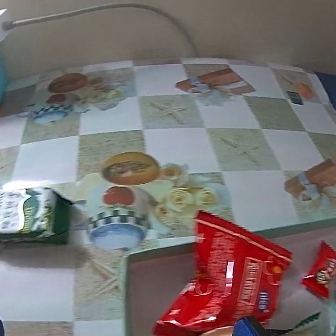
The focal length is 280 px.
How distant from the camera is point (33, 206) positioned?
0.193m

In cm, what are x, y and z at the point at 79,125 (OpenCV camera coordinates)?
(-9.3, -4.9, 29.0)

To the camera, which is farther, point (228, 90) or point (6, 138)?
point (228, 90)

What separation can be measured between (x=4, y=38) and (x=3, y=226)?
28.0 centimetres

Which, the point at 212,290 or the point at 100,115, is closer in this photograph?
the point at 212,290

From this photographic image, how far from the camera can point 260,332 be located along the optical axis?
85 mm

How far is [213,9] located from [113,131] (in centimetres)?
23.6

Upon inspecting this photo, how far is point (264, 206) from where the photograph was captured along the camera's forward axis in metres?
0.237

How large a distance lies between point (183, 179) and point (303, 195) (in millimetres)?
122

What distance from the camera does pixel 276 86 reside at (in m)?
0.362

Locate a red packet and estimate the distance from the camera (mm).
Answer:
(232, 285), 146 mm

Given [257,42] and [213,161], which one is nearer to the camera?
[213,161]

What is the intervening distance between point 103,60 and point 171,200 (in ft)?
0.816

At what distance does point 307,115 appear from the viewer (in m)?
0.334

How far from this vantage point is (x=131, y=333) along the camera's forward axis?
14.6cm

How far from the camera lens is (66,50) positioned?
13.79 inches

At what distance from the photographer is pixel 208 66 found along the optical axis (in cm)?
36.6

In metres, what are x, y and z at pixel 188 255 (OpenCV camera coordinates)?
(0.015, 0.059, 0.184)
